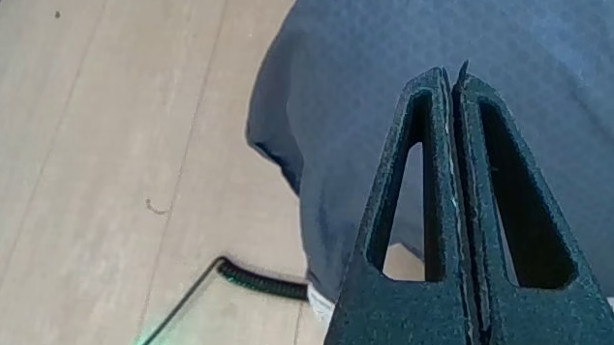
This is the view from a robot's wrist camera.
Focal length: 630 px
**Next, the distance between the spot at x=16, y=338 and the spot at x=269, y=255. Answer in centimetres. Answer in JSON.**
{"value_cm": 37.1}

**Depth estimate for the spot at x=58, y=319, please. Answer in centimetres. Answer in JSON.**
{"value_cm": 97.4}

**Tell me the distance from the viewpoint to the spot at x=269, y=255. Answer in centimetres. Answer in JSON.**
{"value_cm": 95.8}

